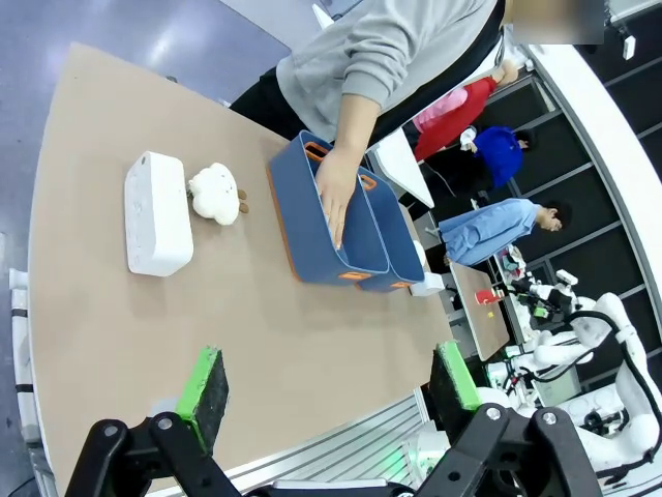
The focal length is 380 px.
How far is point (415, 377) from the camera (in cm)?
85.6
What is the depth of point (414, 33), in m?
0.639
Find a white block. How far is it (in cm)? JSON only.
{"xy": [159, 238], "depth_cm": 34.9}
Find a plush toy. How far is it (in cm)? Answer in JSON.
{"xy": [212, 186], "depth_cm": 48.9}
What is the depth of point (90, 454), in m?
0.073
